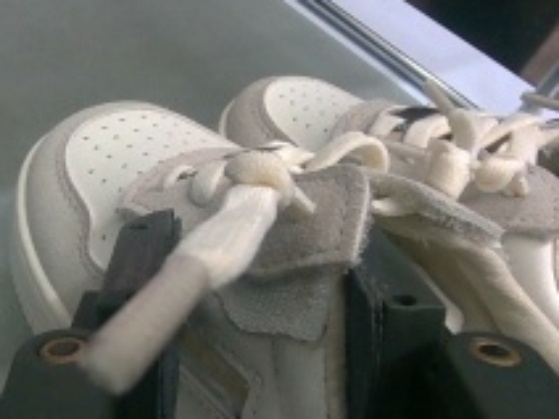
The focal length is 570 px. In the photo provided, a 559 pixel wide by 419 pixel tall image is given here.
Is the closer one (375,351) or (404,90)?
(375,351)

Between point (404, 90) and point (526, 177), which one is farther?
point (404, 90)

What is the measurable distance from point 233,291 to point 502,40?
1352 millimetres

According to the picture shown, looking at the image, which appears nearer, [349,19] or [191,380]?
[191,380]

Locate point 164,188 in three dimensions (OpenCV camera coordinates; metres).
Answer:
(-0.024, -0.004, 0.118)

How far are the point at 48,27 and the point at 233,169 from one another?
22.1cm

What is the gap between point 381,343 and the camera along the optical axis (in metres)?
0.076

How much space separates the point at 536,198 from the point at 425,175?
0.070ft

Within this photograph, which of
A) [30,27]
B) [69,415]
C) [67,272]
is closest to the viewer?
[69,415]

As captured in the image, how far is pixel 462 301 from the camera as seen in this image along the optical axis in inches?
4.22

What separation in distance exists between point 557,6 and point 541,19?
0.111ft

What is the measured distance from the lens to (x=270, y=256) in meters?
0.092

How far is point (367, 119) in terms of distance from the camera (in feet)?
0.570

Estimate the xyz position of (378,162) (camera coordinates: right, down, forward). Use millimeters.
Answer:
(20, -10, 125)

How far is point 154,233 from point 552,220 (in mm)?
73

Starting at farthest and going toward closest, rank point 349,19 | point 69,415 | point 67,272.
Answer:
point 349,19, point 67,272, point 69,415

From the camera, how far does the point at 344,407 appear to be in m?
0.083

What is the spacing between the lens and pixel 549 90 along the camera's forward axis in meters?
0.326

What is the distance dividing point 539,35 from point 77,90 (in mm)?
1216

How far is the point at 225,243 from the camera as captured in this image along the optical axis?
0.083 m

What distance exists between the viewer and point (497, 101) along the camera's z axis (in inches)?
15.44

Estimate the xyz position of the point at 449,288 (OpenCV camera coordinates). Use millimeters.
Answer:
(30, 14, 108)

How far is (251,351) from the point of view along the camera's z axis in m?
0.089
